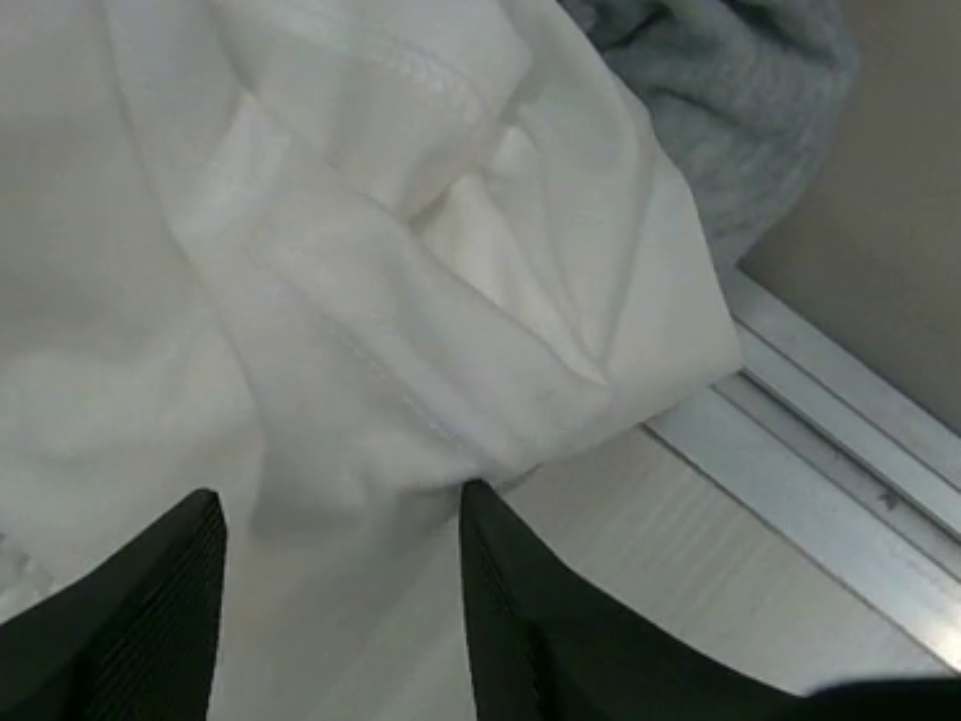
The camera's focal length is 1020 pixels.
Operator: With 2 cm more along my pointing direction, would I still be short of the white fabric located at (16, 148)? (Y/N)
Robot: Y.
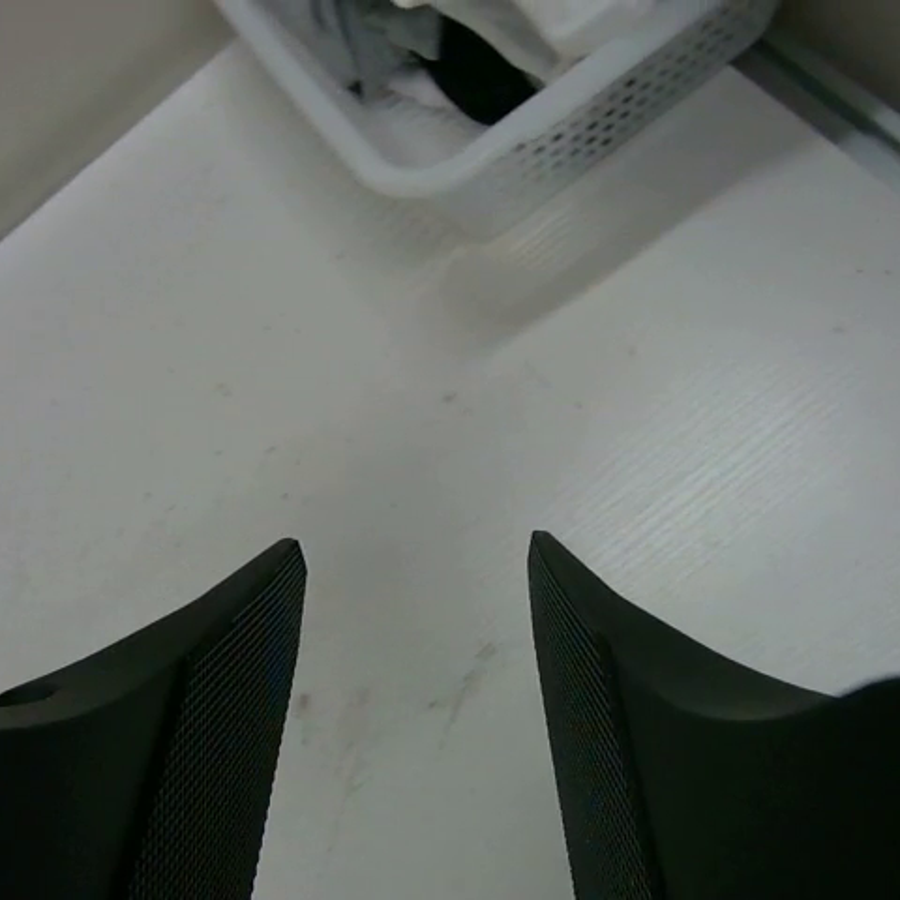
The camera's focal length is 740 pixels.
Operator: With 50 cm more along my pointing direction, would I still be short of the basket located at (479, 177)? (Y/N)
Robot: N.
